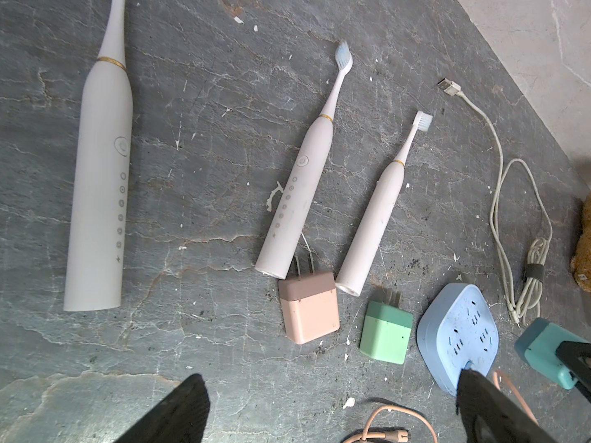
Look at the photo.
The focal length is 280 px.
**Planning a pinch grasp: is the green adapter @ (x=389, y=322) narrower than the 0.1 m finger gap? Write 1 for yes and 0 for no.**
1

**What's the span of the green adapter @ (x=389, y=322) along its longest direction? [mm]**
69 mm.

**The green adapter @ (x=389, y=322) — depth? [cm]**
25 cm.

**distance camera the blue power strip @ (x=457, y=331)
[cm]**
29 cm.

